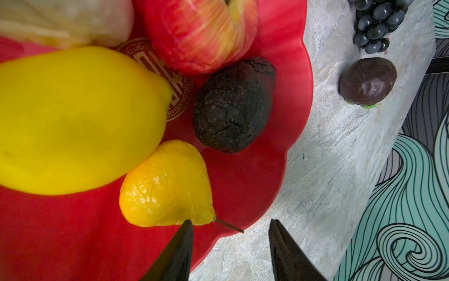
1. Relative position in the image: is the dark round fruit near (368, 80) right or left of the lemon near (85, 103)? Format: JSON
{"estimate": "right"}
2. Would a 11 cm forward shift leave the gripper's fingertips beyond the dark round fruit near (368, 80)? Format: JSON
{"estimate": false}
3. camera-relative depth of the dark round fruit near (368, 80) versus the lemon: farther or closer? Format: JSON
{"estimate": "farther"}
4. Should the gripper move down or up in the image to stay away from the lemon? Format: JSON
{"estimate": "down"}
